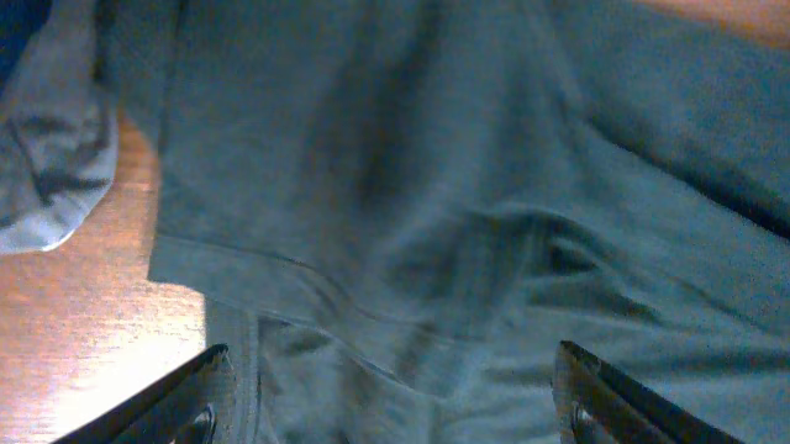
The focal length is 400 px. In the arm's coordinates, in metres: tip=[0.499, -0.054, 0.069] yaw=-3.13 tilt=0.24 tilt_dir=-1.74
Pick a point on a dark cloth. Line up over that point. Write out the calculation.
Dark cloth: at (475, 178)
Where the gripper would land: (385, 260)
Offset right in the picture ≈ 0.037 m
Offset up in the picture ≈ 0.036 m
Picture right, in the arm's axes = (cos(yaw), sin(yaw)) = (cos(-3.13), sin(-3.13)) = (-1.000, -0.012)
Picture up, in the arm's axes = (-sin(yaw), cos(yaw)) = (0.012, -1.000)
Move = offset right × picture right + offset up × picture up = 0.037 × (-1.000, -0.012) + 0.036 × (0.012, -1.000) = (-0.037, -0.036) m
Goal = tip + move = (0.499, -0.054) + (-0.037, -0.036) = (0.462, -0.090) m
Length of the move = √((-0.037)² + (-0.036)²) = 0.052 m
Lined up before moving (within 0.02 m)? 0.052 ≥ 0.02, so no
